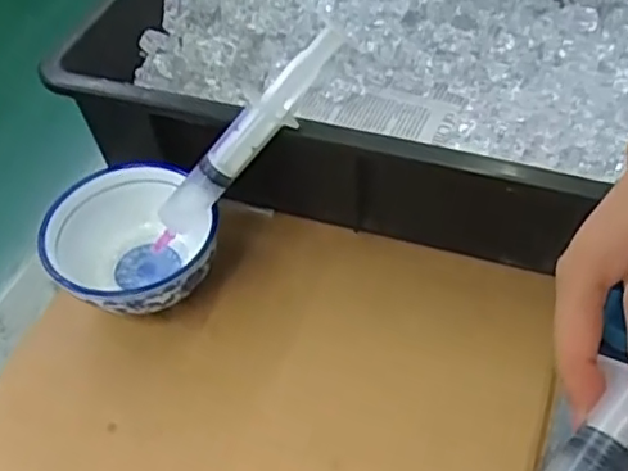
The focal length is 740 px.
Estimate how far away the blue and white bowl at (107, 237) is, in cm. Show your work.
Endpoints: (37, 236), (217, 236)
True size ~ 10.8 cm
Apparent size = 217 - 37 = 180 px
Depth = focal length * true size / apparent size = 740 * 10.8 / 180 = 44.4 cm
